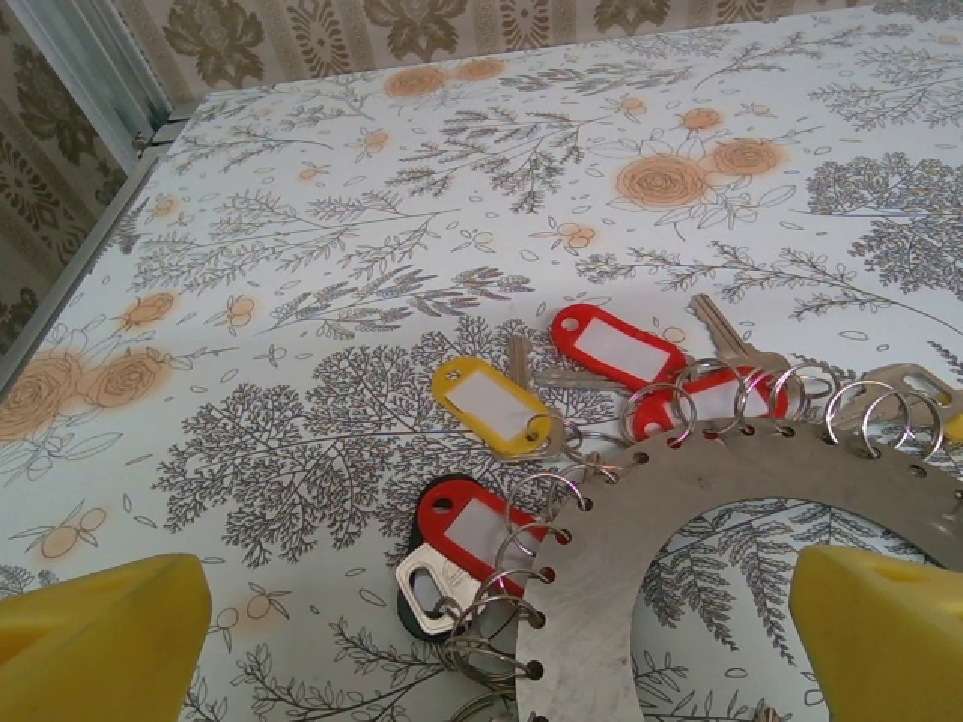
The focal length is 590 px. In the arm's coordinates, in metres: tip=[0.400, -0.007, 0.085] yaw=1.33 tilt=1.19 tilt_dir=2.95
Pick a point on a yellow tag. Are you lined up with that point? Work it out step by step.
Yellow tag: at (488, 406)
Going straight down, the gripper lands at: (529, 676)
Gap right in the image ≈ -0.010 m
Gap up in the image ≈ 0.085 m
Image right, in the arm's axes = (cos(yaw), sin(yaw)) = (cos(1.33), sin(1.33)) = (0.238, 0.971)
Image up, in the arm's axes = (-sin(yaw), cos(yaw)) = (-0.971, 0.238)
Move = gap right * image right + gap up * image up = -0.010 * (0.238, 0.971) + 0.085 * (-0.971, 0.238) = (-0.085, 0.011) m
Target = tip + move = (0.400, -0.007) + (-0.085, 0.011) = (0.315, 0.004) m
Length of the move = sqrt((-0.085)^2 + 0.011^2) = 0.086 m
Lined up (within 0.02 m)? 0.086 >= 0.02, so no
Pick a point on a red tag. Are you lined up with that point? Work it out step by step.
Red tag: at (617, 348)
Going straight down, the gripper lands at: (529, 676)
Gap right in the image ≈ 0.036 m
Gap up in the image ≈ 0.104 m
Image right, in the arm's axes = (cos(yaw), sin(yaw)) = (cos(1.33), sin(1.33)) = (0.238, 0.971)
Image up, in the arm's axes = (-sin(yaw), cos(yaw)) = (-0.971, 0.238)
Move = gap right * image right + gap up * image up = 0.036 * (0.238, 0.971) + 0.104 * (-0.971, 0.238) = (-0.092, 0.060) m
Target = tip + move = (0.400, -0.007) + (-0.092, 0.060) = (0.308, 0.053) m
Length of the move = sqrt((-0.092)^2 + 0.060^2) = 0.110 m
Lined up (within 0.02 m)? 0.110 >= 0.02, so no
